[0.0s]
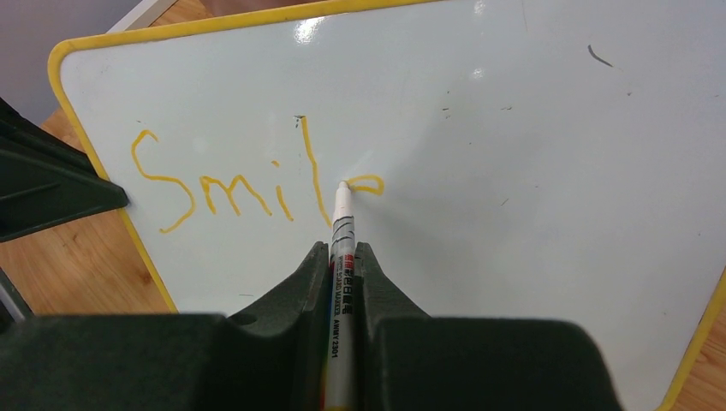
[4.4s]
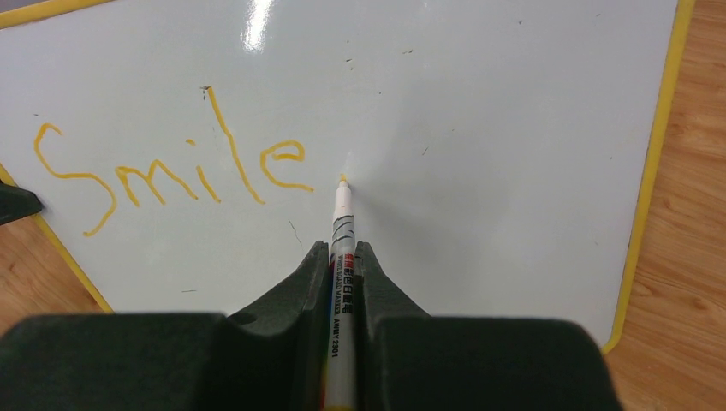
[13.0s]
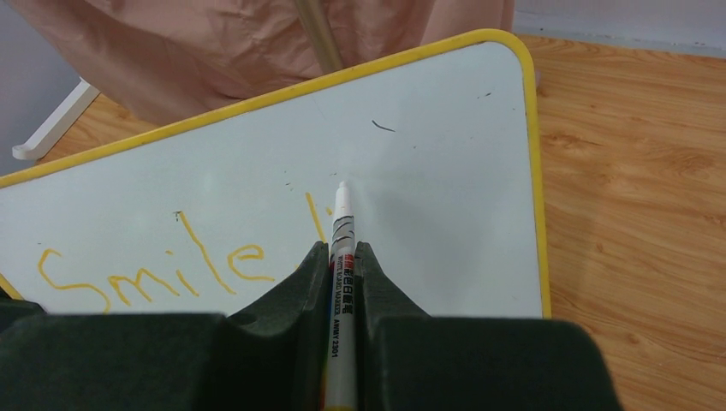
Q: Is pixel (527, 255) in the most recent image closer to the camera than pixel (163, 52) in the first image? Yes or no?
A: no
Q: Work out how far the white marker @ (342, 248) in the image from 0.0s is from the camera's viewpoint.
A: 13.3 cm
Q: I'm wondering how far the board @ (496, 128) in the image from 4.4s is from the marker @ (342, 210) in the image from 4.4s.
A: 8.3 cm
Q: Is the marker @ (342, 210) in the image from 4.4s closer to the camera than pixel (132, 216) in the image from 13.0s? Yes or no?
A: yes
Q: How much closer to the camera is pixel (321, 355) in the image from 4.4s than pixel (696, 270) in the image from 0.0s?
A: 8.7 cm
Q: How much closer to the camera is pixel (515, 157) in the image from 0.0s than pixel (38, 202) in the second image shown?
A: 4.3 cm
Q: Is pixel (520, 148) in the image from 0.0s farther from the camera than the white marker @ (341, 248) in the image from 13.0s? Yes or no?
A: yes
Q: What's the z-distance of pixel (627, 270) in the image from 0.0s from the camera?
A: 18.8 cm
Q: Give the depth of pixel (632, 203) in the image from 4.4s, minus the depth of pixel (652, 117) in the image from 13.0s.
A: -20.4 cm
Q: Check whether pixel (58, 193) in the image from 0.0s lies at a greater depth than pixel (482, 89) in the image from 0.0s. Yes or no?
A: yes
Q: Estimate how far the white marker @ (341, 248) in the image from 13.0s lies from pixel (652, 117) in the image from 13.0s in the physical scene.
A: 43.0 cm
